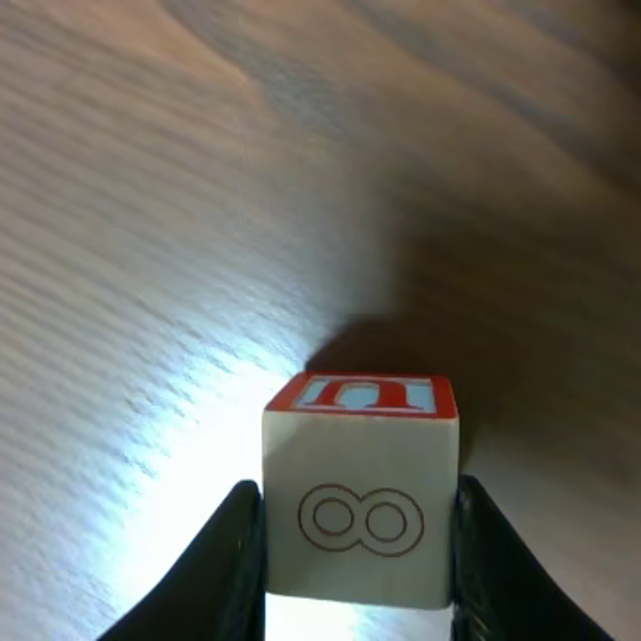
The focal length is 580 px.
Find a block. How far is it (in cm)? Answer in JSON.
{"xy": [358, 428], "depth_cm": 8.7}
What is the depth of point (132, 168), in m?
0.116
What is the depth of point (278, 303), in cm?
11.7
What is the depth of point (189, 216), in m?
0.116
